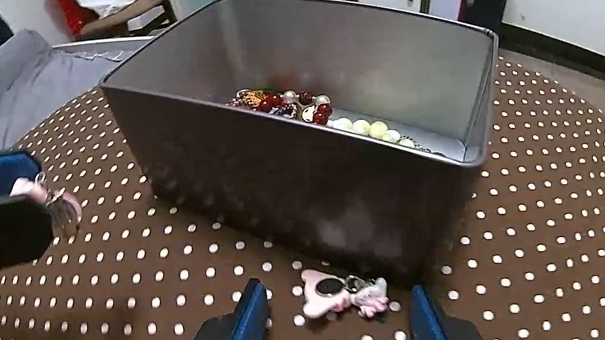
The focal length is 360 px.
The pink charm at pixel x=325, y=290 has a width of 0.6 inches.
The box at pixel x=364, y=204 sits 4.2 inches from the camera.
